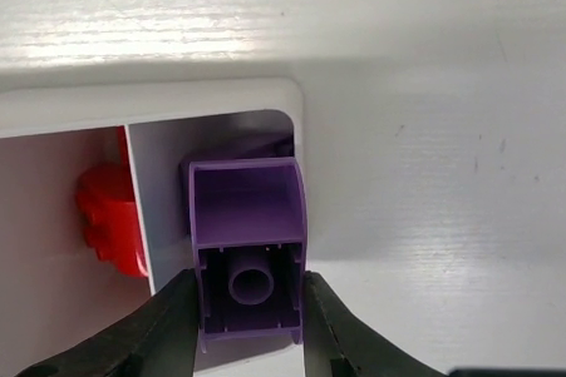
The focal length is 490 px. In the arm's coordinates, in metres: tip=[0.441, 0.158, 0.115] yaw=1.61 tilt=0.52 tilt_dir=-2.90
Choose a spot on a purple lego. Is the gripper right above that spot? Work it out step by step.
Purple lego: pixel (246, 202)
Going straight down, the gripper lands at: (250, 283)
Offset right in the picture: about -0.003 m
Offset up in the picture: about 0.022 m
Picture right, in the arm's axes = (cos(yaw), sin(yaw)) = (cos(1.61), sin(1.61)) = (-0.039, 0.999)
Picture up, in the arm's axes = (-sin(yaw), cos(yaw)) = (-0.999, -0.039)
Move = offset right * picture right + offset up * picture up = -0.003 * (-0.039, 0.999) + 0.022 * (-0.999, -0.039) = (-0.022, -0.004) m
New position = tip + move = (0.441, 0.158) + (-0.022, -0.004) = (0.419, 0.154) m
Length of the move = sqrt((-0.022)^2 + (-0.004)^2) = 0.022 m
Lined up (within 0.02 m)? 0.022 >= 0.02, so no
